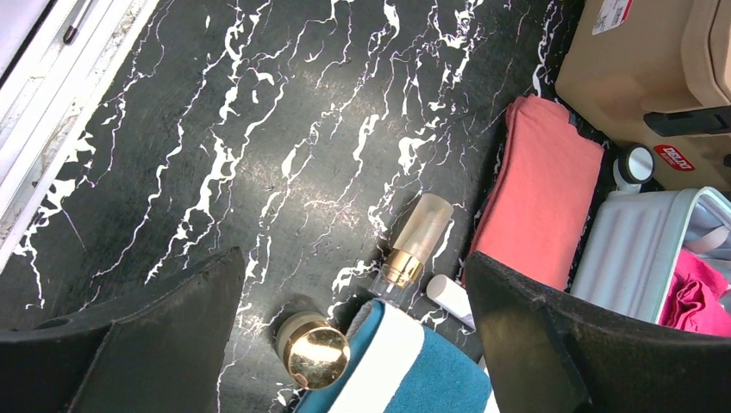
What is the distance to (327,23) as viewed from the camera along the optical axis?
351 mm

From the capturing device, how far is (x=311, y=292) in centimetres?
35.8

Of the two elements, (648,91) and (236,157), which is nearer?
(236,157)

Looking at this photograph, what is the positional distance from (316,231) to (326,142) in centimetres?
8.6

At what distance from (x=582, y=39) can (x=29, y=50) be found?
56.9cm

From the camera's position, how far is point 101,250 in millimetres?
282

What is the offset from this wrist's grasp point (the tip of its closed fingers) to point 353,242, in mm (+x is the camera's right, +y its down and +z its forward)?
(-3, 15, 226)

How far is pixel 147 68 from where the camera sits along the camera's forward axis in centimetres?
28.9

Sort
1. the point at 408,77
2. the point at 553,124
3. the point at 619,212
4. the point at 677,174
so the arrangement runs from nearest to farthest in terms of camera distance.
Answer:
the point at 408,77 → the point at 553,124 → the point at 619,212 → the point at 677,174

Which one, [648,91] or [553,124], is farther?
[553,124]

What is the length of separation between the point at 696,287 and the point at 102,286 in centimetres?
67.4

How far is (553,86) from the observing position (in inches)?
19.27

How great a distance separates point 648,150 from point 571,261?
0.622ft

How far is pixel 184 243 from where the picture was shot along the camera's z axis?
307 mm

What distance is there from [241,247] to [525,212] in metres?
0.33

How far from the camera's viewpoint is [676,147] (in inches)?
18.86

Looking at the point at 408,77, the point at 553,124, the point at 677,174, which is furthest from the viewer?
the point at 677,174

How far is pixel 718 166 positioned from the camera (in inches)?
18.87

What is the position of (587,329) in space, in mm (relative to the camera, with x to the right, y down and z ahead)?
(44, 23, 70)

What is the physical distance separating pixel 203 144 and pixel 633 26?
1.514ft

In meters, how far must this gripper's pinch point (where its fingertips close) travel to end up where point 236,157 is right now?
0.21

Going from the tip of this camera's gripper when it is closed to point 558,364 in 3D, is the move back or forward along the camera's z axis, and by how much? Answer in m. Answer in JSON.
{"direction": "back", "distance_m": 0.070}

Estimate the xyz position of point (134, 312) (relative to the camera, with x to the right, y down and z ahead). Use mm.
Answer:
(-49, 22, 80)

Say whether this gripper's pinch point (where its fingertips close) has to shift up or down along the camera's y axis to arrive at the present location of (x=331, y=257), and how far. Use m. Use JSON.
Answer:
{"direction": "down", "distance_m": 0.029}

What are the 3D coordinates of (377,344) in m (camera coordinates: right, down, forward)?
(0.018, 0.126, 0.347)

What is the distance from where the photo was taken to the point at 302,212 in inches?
13.80

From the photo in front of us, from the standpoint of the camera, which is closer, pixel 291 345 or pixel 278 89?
pixel 291 345
